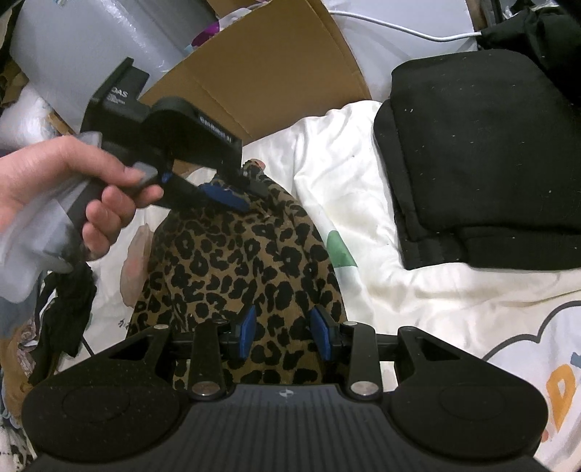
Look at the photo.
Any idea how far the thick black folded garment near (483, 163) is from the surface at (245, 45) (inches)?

12.8 inches.

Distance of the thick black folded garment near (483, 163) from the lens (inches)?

6.0 inches.

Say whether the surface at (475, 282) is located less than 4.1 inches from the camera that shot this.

No.

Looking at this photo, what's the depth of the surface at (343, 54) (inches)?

11.0 inches.

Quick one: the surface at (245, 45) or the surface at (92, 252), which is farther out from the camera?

The surface at (245, 45).

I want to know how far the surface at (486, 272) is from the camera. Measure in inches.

5.5 inches.

